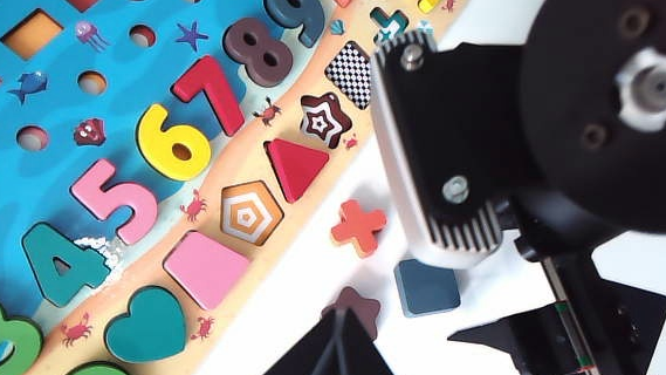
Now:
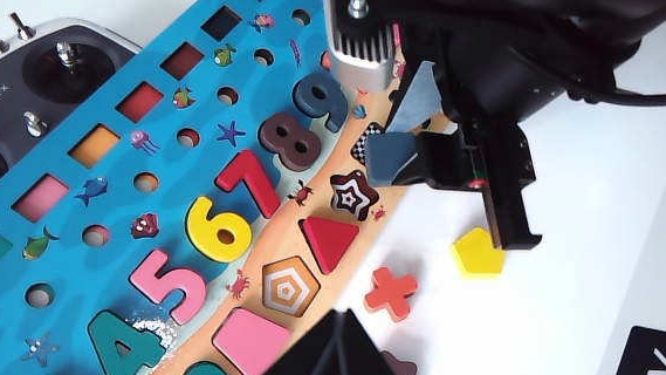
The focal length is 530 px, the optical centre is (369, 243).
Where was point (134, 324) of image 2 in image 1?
[75, 240]
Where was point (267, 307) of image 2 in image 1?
[225, 233]
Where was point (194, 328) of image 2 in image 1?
[144, 249]
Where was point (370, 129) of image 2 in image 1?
[347, 48]
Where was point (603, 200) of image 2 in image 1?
hidden
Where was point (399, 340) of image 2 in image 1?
[364, 276]
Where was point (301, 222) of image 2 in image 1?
[266, 143]
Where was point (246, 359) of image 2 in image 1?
[200, 285]
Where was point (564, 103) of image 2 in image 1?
hidden
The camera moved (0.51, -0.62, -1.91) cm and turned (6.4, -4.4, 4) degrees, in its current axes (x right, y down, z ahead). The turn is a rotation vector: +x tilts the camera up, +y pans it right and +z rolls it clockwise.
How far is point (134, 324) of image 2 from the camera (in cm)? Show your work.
Match in image 1: (75, 240)
Lens distortion: small
Without the rotation = (75, 240) rotated by (-6.4, 4.4, -4) degrees = (127, 317)
Disparity in x = 127 − 134 = -7 px, too small to triangulate
Depth ≈ 29.5 cm
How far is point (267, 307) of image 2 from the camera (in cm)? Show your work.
Match in image 1: (225, 233)
Lens distortion: small
Without the rotation = (225, 233) rotated by (-6.4, 4.4, -4) degrees = (269, 301)
Disparity in y = 301 − 307 = -6 px, too small to triangulate
Depth ≈ 32.9 cm
